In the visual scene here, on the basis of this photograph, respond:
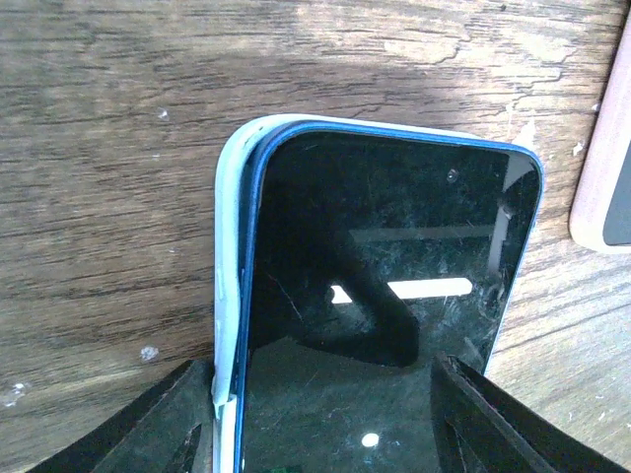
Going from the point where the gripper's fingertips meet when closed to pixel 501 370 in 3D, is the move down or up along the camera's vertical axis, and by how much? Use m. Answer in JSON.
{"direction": "down", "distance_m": 0.018}

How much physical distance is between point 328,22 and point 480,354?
0.097 m

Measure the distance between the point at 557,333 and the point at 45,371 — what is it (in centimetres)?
18.5

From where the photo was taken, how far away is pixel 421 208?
0.086 meters

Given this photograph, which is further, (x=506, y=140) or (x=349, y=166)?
(x=506, y=140)

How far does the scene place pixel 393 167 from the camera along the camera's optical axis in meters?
0.080

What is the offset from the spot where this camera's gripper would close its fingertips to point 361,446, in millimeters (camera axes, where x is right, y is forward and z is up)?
(11, 10, -22)

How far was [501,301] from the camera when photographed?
0.108m

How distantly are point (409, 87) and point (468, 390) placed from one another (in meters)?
0.073

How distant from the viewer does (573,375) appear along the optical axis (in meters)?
0.187

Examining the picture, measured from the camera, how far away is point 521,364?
0.162 m

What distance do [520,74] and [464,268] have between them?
63mm

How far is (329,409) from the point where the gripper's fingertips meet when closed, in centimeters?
0.8

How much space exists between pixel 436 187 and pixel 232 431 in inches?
2.86

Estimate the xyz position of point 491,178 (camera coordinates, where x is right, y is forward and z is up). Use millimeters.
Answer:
(40, 90, 14)

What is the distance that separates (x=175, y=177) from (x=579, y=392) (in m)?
0.219

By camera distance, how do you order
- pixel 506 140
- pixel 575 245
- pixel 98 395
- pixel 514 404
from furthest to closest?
pixel 575 245, pixel 506 140, pixel 98 395, pixel 514 404

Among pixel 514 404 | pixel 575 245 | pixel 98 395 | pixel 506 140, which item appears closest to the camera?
pixel 514 404

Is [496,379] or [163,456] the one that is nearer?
[163,456]

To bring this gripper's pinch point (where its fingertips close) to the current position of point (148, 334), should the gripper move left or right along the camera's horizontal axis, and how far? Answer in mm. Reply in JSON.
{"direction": "left", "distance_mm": 40}

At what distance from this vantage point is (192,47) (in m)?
0.075

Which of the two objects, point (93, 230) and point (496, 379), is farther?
point (496, 379)

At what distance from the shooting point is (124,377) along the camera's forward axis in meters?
0.088

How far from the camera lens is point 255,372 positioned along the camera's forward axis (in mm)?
84

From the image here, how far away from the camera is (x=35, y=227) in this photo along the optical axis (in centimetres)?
7.2

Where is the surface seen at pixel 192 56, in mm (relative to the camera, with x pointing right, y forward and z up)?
(-25, 75, 36)

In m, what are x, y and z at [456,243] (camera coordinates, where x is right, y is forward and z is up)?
(0.033, 0.094, -0.001)
